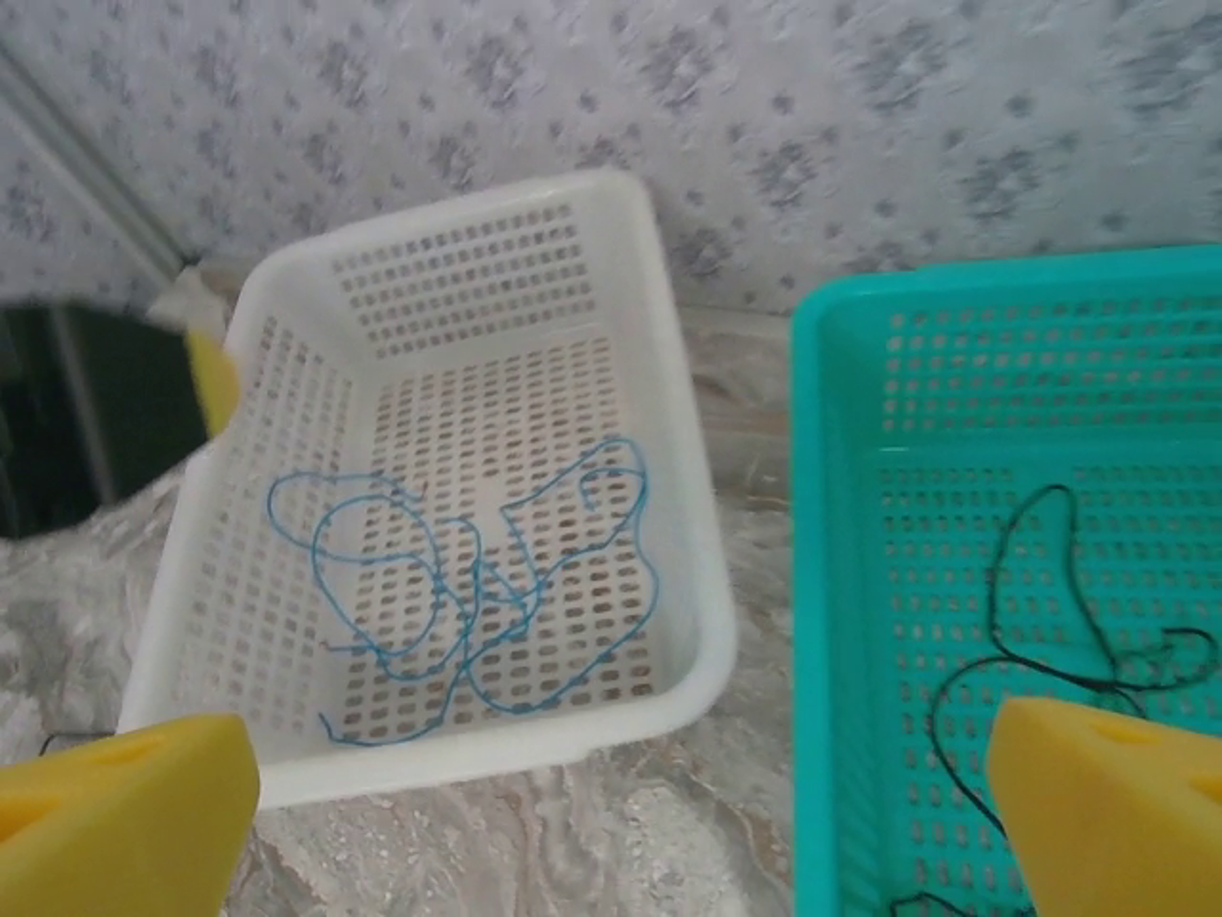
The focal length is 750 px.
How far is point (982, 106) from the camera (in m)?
0.365
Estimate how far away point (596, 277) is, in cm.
50.5
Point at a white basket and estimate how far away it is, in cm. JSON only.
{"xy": [451, 344], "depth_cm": 53.5}
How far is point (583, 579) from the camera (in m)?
0.417
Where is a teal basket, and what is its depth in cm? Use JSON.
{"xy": [961, 386], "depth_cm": 39.3}
